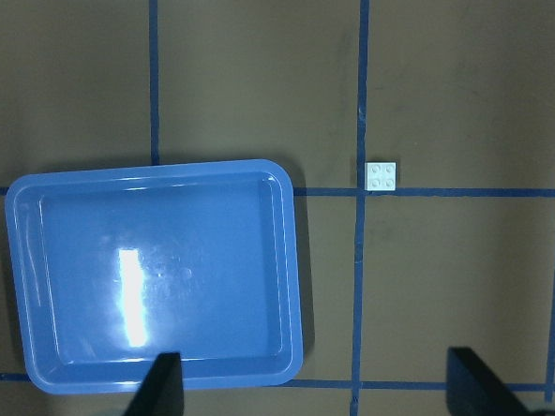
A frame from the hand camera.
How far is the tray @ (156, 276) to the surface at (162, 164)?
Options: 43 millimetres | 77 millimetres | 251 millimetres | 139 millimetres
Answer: 139 millimetres
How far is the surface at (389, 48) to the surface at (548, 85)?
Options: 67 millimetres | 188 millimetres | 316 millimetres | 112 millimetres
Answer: 188 millimetres
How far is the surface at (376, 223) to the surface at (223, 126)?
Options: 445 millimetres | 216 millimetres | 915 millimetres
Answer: 216 millimetres
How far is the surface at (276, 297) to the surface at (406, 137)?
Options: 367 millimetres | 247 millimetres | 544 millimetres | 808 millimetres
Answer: 247 millimetres
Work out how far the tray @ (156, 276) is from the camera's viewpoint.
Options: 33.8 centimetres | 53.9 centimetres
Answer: 53.9 centimetres
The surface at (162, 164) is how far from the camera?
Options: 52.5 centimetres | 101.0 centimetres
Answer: 52.5 centimetres
